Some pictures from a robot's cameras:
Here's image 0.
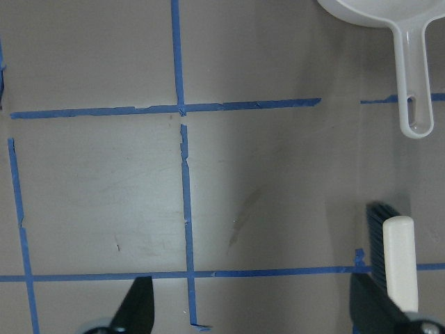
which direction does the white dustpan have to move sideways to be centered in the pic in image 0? left
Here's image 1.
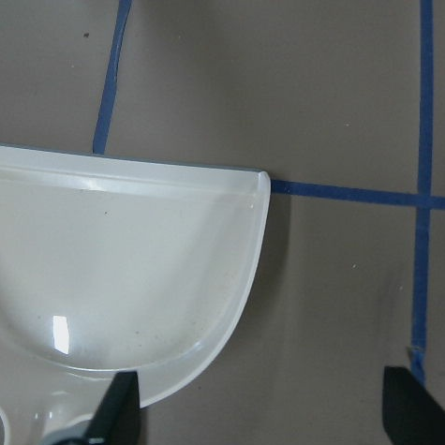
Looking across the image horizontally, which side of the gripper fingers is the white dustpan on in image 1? left
